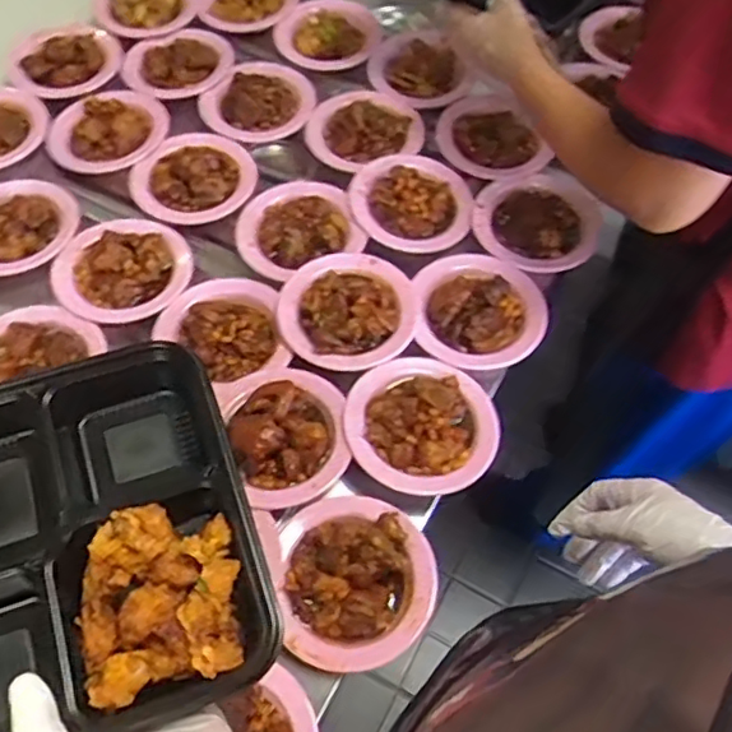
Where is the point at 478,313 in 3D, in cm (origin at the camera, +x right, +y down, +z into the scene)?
(11.9, -5.6, 75.6)

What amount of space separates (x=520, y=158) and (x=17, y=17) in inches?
44.66

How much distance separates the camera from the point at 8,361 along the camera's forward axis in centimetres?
71.6

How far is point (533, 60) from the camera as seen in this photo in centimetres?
68.5

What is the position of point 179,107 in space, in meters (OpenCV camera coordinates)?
(-0.239, -0.330, 0.914)

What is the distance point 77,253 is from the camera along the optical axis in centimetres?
79.5

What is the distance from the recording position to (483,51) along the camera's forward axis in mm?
784

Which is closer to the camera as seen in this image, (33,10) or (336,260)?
(336,260)

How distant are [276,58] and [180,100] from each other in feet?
0.486

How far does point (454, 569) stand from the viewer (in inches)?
55.29

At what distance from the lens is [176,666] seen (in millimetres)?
383

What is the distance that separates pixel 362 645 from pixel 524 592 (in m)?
0.881

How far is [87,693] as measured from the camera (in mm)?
371

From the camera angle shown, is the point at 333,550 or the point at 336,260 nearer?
the point at 333,550

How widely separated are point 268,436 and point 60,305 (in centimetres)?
28.5

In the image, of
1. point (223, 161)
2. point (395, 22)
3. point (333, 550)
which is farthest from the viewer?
point (395, 22)

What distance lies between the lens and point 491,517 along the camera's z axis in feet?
4.716

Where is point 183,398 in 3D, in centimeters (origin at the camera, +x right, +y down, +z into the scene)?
(-11.8, 2.1, 46.2)

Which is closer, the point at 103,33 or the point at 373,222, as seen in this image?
the point at 373,222

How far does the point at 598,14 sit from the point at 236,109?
0.494m

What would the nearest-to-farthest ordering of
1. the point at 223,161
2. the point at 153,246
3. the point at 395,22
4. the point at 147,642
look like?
the point at 147,642 < the point at 153,246 < the point at 223,161 < the point at 395,22

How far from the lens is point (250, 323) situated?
0.750 meters

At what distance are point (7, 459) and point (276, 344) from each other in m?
0.327
